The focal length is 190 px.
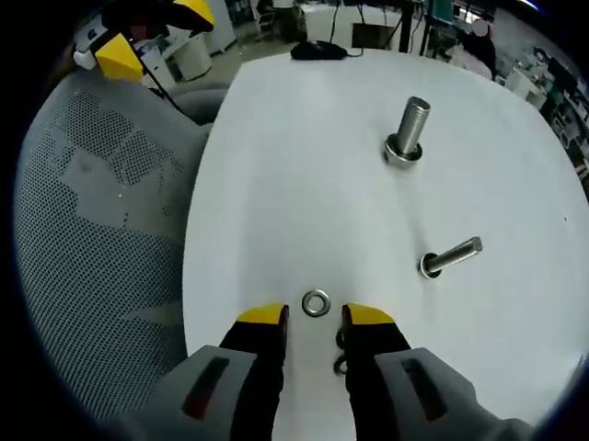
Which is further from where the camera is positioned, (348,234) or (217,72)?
(217,72)

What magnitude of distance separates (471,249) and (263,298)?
13.4 cm

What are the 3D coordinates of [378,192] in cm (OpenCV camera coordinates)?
(5.8, -2.2, 15.3)

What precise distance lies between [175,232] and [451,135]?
0.338 m

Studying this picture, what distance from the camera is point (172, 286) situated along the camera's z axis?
152 millimetres

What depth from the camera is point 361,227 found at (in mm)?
142

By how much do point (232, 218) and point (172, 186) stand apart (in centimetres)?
9.7

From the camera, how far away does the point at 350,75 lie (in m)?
0.243

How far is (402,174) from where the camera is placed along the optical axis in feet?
0.518

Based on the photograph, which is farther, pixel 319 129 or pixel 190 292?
pixel 319 129

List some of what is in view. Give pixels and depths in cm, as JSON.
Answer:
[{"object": "washer", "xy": [316, 302], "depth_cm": 12.4}]

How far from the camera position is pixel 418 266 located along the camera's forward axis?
125mm

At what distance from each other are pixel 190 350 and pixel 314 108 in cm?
28.1

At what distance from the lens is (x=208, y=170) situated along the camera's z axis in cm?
18.4

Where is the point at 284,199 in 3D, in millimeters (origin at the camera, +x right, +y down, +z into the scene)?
(-20, -16, 158)

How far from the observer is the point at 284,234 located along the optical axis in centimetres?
14.6

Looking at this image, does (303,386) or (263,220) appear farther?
(263,220)

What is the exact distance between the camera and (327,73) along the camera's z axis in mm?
249
